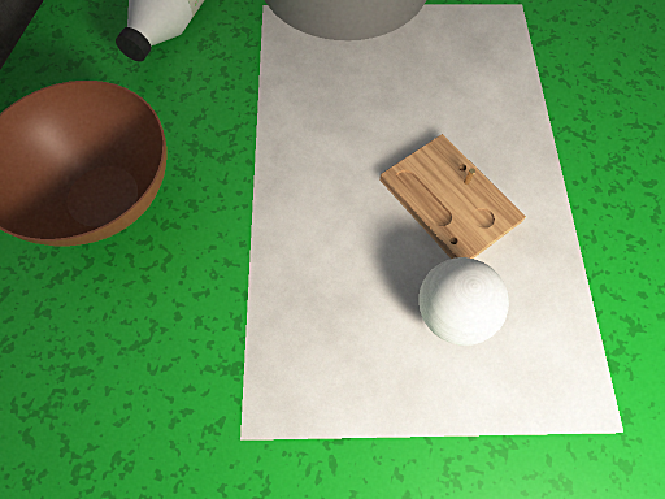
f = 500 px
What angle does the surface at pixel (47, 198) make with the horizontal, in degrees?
45
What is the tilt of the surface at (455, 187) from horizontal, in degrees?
0
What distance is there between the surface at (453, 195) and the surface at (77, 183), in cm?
34.0
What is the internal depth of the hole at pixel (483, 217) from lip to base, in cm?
0.4
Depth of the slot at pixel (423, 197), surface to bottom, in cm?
0.4
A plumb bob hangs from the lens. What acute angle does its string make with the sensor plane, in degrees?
66
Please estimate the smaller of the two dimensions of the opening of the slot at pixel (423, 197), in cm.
1.9
